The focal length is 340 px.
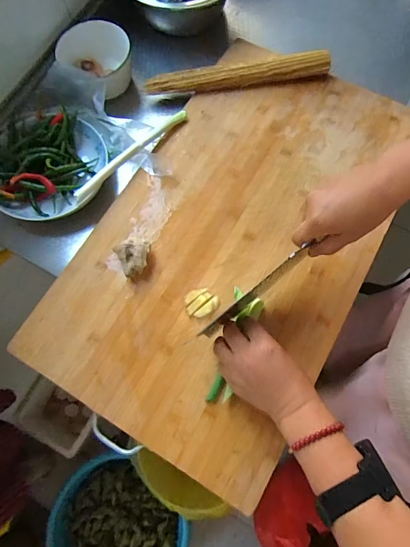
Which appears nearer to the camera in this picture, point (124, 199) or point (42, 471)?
point (124, 199)

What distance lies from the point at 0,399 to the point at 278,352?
2.055 ft

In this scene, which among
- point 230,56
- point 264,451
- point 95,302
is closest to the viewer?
point 264,451

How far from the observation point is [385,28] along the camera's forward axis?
64.8 centimetres

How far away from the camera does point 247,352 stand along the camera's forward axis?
1.303 ft

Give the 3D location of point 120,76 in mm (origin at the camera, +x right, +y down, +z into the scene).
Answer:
(-142, -330, 570)

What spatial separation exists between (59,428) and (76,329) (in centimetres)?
75.0

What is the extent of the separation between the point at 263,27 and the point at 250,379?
2.218ft

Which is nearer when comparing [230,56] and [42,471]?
[230,56]

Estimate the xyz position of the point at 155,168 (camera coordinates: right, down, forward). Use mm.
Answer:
(-80, -170, 551)

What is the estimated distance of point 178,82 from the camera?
575 mm

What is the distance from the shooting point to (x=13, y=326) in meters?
0.94

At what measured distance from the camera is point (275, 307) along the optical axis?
1.574 feet

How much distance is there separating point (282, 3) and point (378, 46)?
205 mm

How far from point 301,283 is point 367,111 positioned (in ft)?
1.05

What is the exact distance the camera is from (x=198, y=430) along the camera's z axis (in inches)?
17.35

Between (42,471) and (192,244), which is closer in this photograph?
(192,244)

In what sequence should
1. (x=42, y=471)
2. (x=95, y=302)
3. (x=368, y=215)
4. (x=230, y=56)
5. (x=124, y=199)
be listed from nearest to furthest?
(x=368, y=215)
(x=95, y=302)
(x=124, y=199)
(x=230, y=56)
(x=42, y=471)

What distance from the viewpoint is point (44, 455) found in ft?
3.80

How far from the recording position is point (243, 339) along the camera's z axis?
0.41 meters

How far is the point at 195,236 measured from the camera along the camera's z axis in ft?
1.70

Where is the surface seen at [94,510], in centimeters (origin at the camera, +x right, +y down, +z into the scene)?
(-31.4, 67.0, 100.1)

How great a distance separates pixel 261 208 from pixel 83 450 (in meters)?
0.94
